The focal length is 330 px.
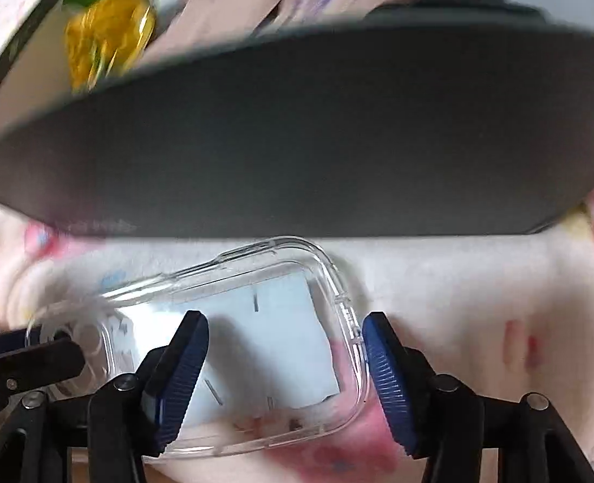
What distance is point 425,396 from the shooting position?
0.251ft

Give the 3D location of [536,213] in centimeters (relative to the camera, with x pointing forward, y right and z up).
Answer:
(10.3, 9.1, 1.0)

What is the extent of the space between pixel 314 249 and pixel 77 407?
0.346 ft

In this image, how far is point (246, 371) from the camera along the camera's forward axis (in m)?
0.13

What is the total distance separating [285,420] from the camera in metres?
0.12

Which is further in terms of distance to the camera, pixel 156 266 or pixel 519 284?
pixel 156 266

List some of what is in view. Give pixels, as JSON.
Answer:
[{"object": "clear phone case", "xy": [234, 348]}]

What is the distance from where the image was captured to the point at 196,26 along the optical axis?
0.463ft

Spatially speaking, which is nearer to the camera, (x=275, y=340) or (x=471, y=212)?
(x=471, y=212)

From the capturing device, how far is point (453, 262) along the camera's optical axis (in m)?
0.13

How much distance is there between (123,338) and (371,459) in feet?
0.41

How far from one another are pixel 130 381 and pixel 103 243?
0.399 feet

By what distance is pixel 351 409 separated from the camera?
0.391ft

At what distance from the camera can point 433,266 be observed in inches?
5.11

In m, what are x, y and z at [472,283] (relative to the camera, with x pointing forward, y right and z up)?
(0.124, 0.072, -0.017)

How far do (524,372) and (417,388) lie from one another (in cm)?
7.3

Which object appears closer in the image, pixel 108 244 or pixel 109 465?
pixel 109 465

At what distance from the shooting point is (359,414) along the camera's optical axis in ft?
0.39
